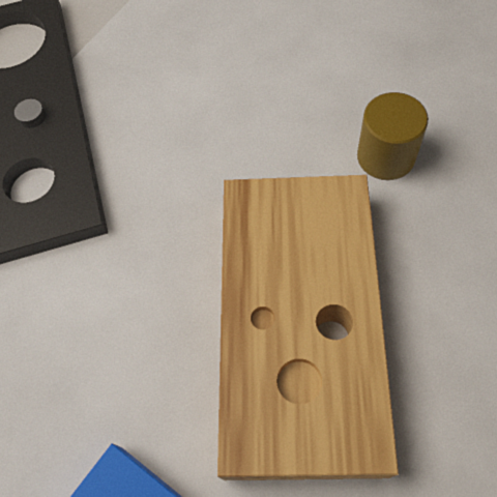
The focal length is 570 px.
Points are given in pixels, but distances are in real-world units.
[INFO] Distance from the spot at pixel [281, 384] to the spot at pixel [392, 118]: 0.137 m
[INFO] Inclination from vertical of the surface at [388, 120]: 90 deg
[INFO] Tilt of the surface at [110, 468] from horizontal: 0 deg
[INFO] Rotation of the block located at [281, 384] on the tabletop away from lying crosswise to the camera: 90 deg
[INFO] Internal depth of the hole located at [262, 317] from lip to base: 0.005 m
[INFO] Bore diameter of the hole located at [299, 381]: 0.019 m
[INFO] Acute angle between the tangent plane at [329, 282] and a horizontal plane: 0 deg
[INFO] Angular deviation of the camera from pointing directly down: 26 deg
